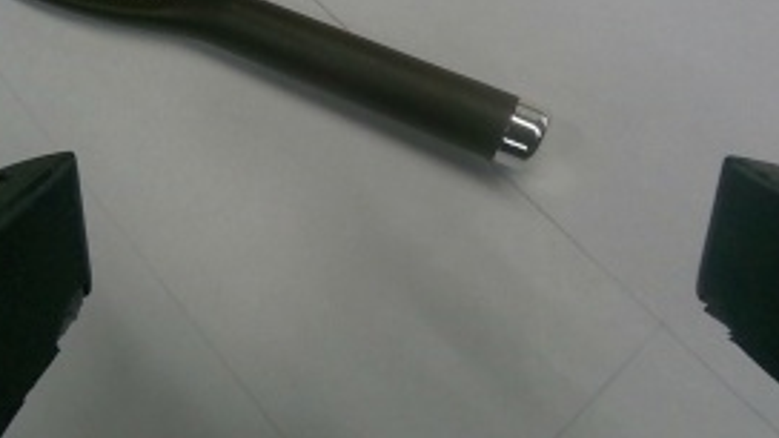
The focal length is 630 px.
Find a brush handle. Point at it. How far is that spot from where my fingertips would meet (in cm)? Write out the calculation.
Where the fingertips would meet: pixel (383, 178), depth ~ 11.2 cm
Brush handle: pixel (439, 101), depth ~ 16.8 cm
Ahead = object depth - fingertip depth = 16.8 - 11.2 = 5.6 cm
Right of the fingertips ~ 2.0 cm
Down from the fingertips ~ -1.8 cm
Distance = sqrt(ahead**2 + right**2 + down**2) = sqrt(5.6**2 + 2.0**2 + (-1.8)**2) = 6.2 cm
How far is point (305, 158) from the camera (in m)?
0.18
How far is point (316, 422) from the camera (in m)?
0.16
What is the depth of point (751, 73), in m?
0.19
